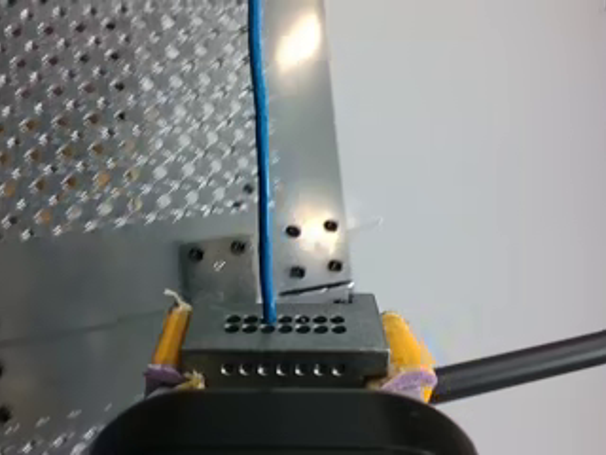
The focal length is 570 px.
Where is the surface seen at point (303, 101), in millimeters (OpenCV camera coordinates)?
(1, -92, 421)

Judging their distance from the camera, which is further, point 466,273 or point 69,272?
point 466,273

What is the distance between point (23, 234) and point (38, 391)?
0.347 ft

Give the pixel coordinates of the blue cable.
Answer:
(260, 143)

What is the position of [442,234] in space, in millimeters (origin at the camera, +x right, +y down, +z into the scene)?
(114, 6, 474)

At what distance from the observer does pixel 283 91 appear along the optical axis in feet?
1.366

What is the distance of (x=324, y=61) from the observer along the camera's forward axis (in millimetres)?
424

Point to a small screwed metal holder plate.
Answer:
[211, 262]

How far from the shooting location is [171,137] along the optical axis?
39.6 centimetres

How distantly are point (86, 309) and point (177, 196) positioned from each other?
9.9 centimetres

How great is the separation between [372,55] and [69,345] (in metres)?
0.307

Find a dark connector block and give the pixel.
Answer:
[283,340]

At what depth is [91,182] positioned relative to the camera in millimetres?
383

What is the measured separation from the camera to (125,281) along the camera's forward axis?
1.275ft

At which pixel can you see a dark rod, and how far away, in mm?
[559,353], 513 mm

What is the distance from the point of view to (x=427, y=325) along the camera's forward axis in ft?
1.580

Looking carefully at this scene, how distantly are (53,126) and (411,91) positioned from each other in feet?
0.878

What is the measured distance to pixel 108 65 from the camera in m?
0.384

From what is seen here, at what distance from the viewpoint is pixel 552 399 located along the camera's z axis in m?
0.505

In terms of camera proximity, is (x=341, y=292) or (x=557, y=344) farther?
(x=557, y=344)

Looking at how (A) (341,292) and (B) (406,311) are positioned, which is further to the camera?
(B) (406,311)
